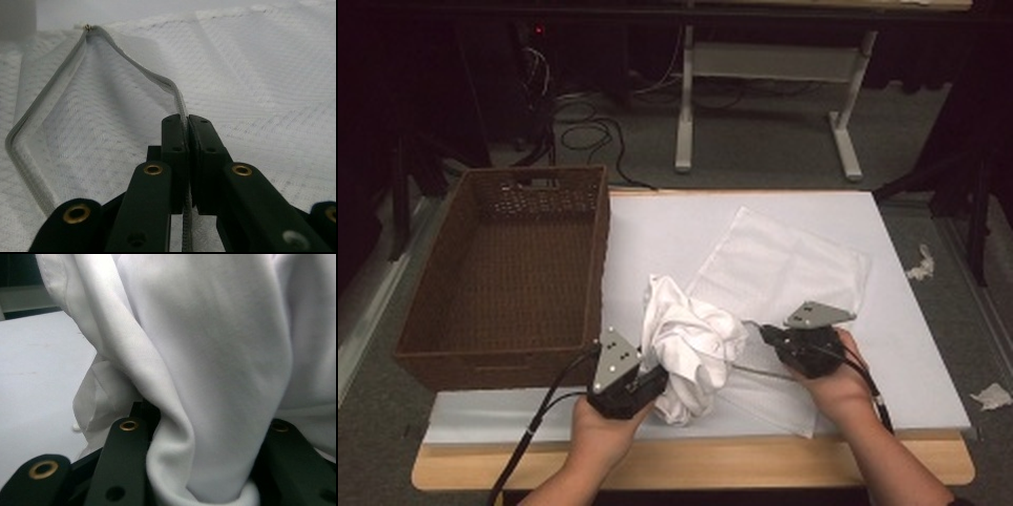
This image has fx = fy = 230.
- How far from the camera would you say the surface at [190, 117] is?
- 11.0 cm
- Please tell me the depth of the surface at [188, 23] as seen from the camera.
- 22.3 cm
- Which is further off, the surface at [231, 189] or the surface at [154, 109]?
- The surface at [154, 109]
- How far is the surface at [3, 32] from me, looking through this camera?
- 19.8 cm
- Estimate the distance between the camera and the surface at [147, 33].
- 21.1 cm
